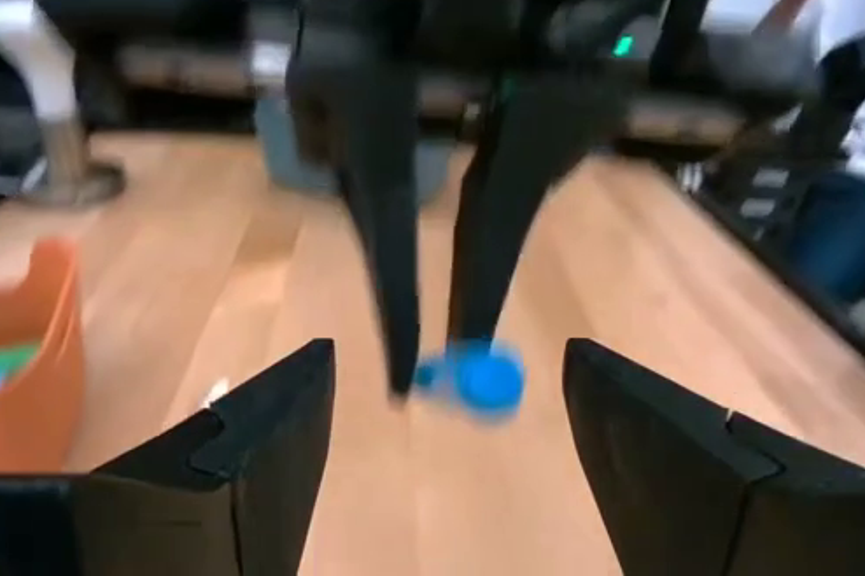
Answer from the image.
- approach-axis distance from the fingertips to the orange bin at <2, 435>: 0.11 meters
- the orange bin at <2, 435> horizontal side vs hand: left
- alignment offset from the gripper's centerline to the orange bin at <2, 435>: 0.19 meters left, 0.10 meters down
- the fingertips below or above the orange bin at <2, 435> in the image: above
